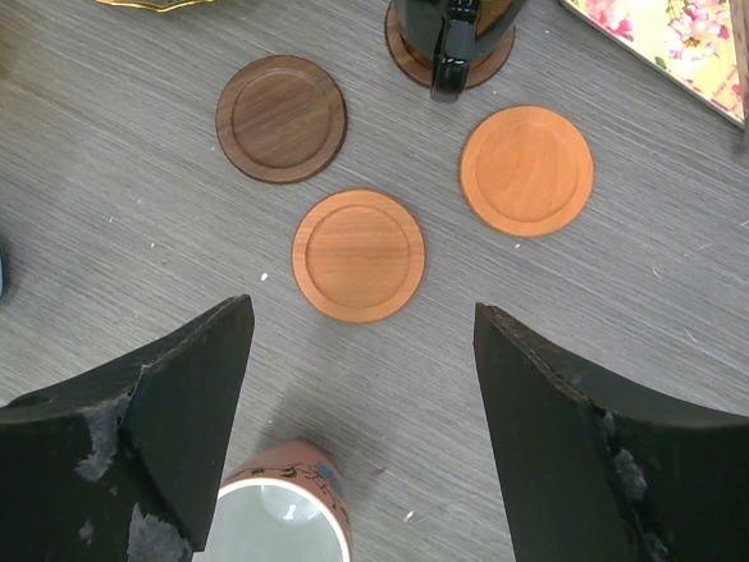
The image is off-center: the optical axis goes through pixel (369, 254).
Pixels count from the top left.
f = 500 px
Query: Output the position of the black mug minus the position of the fingertips, along camera axes x right, y up, z backward, in millimeters.
Result: (45, 126, -91)
